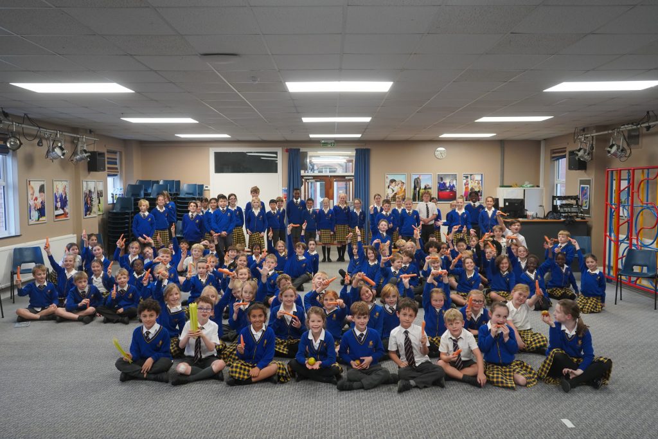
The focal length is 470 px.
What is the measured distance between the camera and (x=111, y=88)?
18.6ft

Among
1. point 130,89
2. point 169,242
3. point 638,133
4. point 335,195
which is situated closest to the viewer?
point 130,89

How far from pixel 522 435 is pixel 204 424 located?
2.20 meters

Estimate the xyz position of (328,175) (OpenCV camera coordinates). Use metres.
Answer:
(-0.03, -1.22, 12.78)

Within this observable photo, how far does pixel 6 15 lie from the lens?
10.6 ft

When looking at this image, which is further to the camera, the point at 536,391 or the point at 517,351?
the point at 517,351

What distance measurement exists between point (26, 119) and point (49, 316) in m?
3.88

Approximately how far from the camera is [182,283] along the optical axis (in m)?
6.07

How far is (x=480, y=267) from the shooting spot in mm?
8391

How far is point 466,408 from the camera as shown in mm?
3553

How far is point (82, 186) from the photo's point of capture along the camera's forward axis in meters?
9.77

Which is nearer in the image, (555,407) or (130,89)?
(555,407)

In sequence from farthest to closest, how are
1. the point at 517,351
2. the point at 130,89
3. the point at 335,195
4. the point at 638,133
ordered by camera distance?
the point at 335,195, the point at 638,133, the point at 130,89, the point at 517,351

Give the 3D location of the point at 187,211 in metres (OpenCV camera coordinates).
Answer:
(-3.53, -0.19, 11.67)

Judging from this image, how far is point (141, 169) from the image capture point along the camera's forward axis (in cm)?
1261

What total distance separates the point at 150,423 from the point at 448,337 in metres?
2.50

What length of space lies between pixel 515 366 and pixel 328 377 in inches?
66.0

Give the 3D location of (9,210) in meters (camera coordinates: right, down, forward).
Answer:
(-5.42, -0.15, 7.89)

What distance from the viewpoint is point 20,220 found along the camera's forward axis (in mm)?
7973

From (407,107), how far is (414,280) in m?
2.56

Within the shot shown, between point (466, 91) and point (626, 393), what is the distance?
3.67 meters

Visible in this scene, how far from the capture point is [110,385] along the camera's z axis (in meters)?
3.98

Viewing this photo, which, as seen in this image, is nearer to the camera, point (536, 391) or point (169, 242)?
point (536, 391)
